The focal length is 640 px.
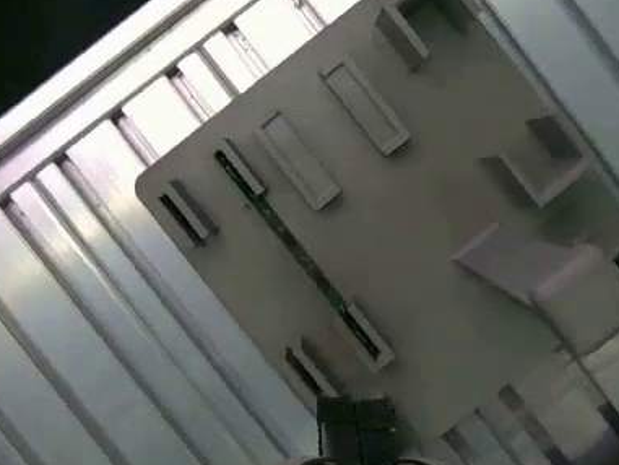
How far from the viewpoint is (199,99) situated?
359 millimetres

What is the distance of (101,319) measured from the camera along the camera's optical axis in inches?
14.57

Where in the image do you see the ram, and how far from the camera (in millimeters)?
(288, 247), 354 millimeters

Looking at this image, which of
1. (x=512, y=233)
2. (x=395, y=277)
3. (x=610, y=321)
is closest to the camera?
(x=610, y=321)

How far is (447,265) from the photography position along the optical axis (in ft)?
1.165

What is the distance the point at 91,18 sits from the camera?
3.779ft

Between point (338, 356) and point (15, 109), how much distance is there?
22.7cm

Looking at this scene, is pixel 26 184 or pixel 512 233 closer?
pixel 512 233

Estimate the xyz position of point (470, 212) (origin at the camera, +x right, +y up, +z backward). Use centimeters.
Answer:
(8.8, 1.1, -35.1)

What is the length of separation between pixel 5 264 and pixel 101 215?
0.061m

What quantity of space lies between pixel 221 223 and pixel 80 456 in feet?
0.517

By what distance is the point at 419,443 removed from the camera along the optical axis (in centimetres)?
36.8

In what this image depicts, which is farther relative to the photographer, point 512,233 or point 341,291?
point 341,291

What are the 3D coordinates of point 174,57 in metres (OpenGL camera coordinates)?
(-0.075, 0.097, -0.351)

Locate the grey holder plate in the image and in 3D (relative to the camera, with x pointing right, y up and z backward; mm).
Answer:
(449,186), at (76, 25, -350)

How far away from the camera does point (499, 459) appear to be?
375 mm

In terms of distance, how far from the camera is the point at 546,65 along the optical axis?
1.149 ft

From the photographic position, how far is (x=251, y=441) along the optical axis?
14.80 inches

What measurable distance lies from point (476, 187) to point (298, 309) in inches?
4.67
